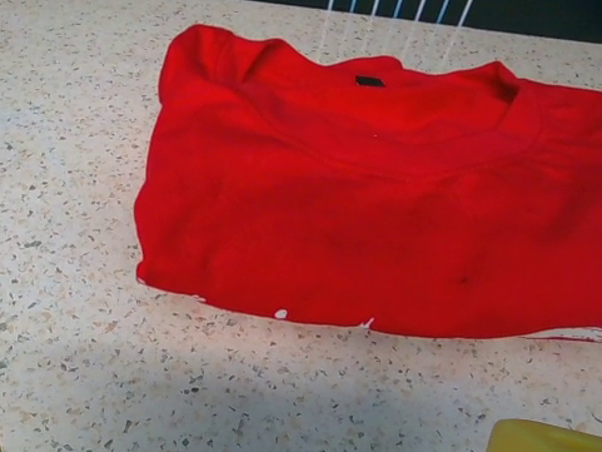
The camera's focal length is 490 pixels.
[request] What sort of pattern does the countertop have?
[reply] It is covered in small brown, tan and grey speckles on a pale background.
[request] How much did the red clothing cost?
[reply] Can't tell from the photo
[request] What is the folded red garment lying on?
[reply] A speckled pale surface
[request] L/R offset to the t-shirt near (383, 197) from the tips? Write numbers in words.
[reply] right: six centimetres
